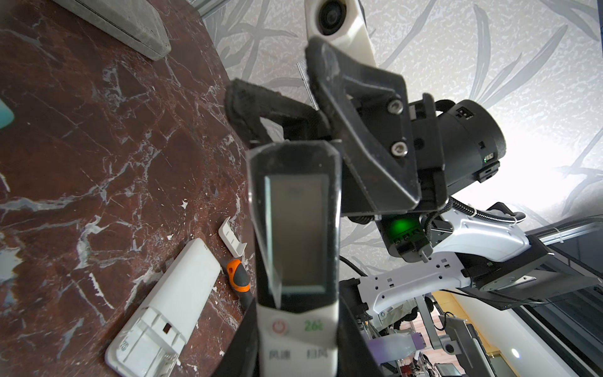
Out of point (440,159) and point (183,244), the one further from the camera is point (183,244).
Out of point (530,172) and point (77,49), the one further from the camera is point (530,172).
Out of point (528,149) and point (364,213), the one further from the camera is point (528,149).
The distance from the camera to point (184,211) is 27.5cm.
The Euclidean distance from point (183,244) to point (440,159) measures 27.1cm.
